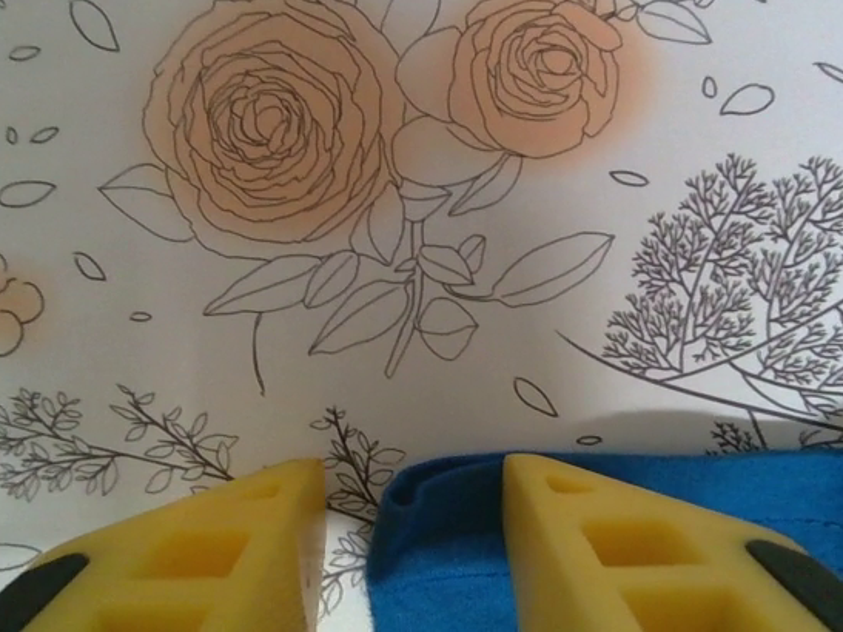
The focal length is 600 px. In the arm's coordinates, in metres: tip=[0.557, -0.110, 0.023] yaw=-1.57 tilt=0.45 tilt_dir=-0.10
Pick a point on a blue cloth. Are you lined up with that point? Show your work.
Blue cloth: at (438, 566)
Where the gripper would land: (415, 482)
Error right in the picture ≈ 0.004 m
Error up in the picture ≈ -0.013 m
Picture right, in the arm's axes = (cos(yaw), sin(yaw)) = (cos(-1.57), sin(-1.57)) = (0.001, -1.000)
Picture up, in the arm's axes = (-sin(yaw), cos(yaw)) = (1.000, 0.001)
Move = error right × picture right + error up × picture up = 0.004 × (0.001, -1.000) + (-0.013) × (1.000, 0.001) = (-0.013, -0.004) m
New position = tip + move = (0.557, -0.110) + (-0.013, -0.004) = (0.544, -0.114) m
Length of the move = √((-0.013)² + (-0.004)²) = 0.014 m
Lined up (within 0.02 m)? 0.014 < 0.02, so yes
